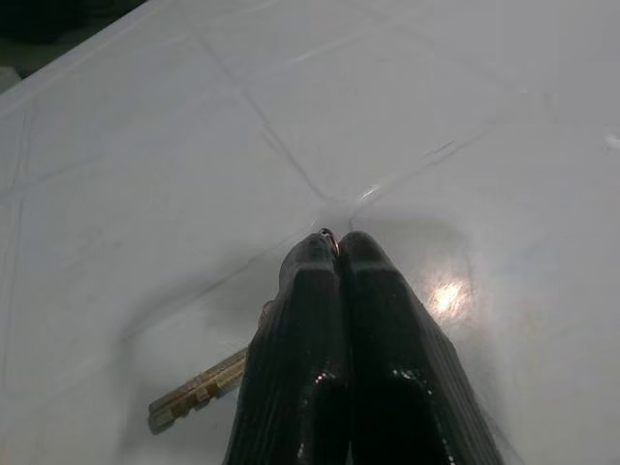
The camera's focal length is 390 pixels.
<question>Could you estimate how far the keys at 199,390 is from the camera?
A: 97mm B: 209mm C: 451mm D: 974mm</question>
<answer>A</answer>
<question>Say the depth of the spot at pixel 104,270.
A: 75mm B: 42mm C: 235mm D: 133mm</question>
<answer>D</answer>
<question>How far is the spot at pixel 188,339 from where the picture was taken?
A: 192mm B: 36mm C: 109mm D: 62mm</question>
<answer>C</answer>
<question>i need the depth for the spot at pixel 229,87
A: 211mm B: 100mm</question>
<answer>A</answer>
<question>Compute the depth of the spot at pixel 48,376 in camera coordinates.
A: 112mm B: 54mm</question>
<answer>A</answer>
<question>Pick the nearer of the spot at pixel 389,181 and the spot at pixel 544,432.
A: the spot at pixel 544,432 B: the spot at pixel 389,181</question>
<answer>A</answer>
<question>Depth estimate for the spot at pixel 387,34, please.
A: 76mm B: 227mm C: 109mm D: 158mm</question>
<answer>B</answer>
